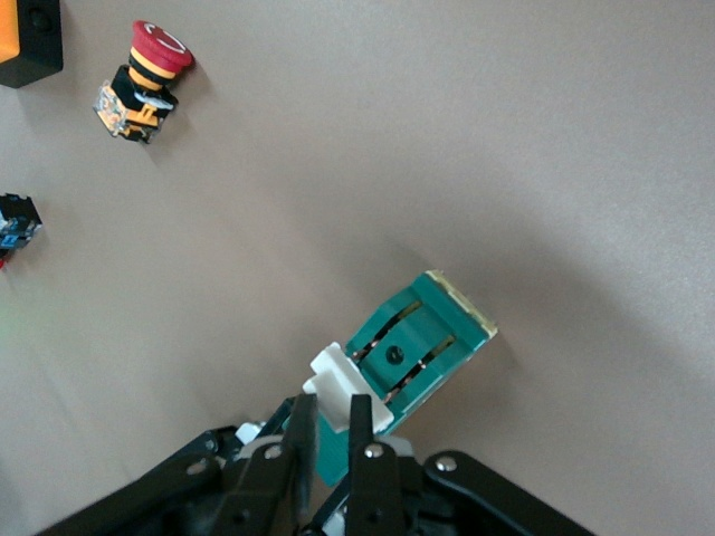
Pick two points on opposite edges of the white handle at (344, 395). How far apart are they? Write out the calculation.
Physical size: about 2.1 cm
Edge pixels: (321, 414), (365, 380)
Size in pixels = sqrt((365 - 321)^2 + (414 - 380)^2) = 56 px
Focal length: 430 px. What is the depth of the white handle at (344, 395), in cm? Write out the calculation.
Distance = focal length * physical size / size in pixels = 430 * 2.1 / 56 = 16.1 cm
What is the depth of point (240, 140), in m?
0.28
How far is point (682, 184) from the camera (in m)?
0.18
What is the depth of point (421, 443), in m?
0.23
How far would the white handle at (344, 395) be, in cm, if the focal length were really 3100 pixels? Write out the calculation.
Distance = focal length * physical size / size in pixels = 3100 * 2.1 / 56 = 116.2 cm
